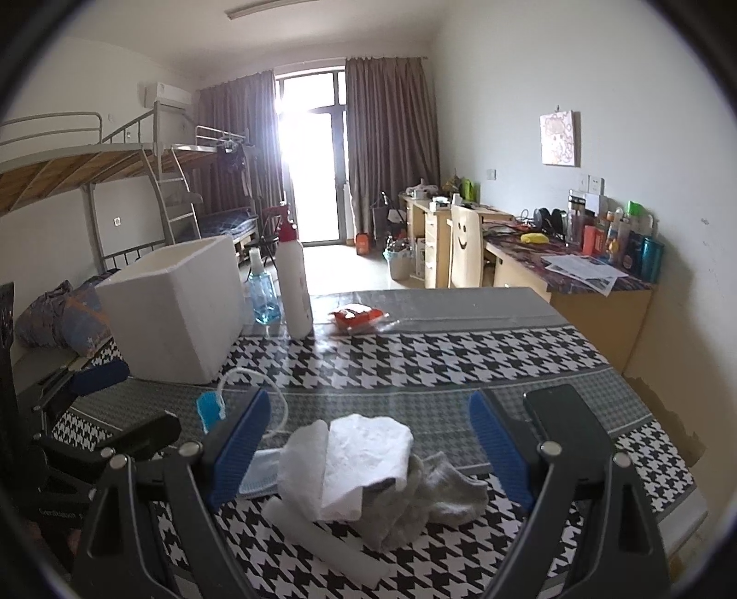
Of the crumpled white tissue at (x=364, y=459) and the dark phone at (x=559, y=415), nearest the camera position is the crumpled white tissue.
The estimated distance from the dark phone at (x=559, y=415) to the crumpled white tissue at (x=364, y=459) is 20.3 cm.
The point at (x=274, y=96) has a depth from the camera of 271.7 cm.
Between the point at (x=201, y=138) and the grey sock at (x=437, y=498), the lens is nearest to the grey sock at (x=437, y=498).
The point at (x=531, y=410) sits 24.4 cm from the camera.
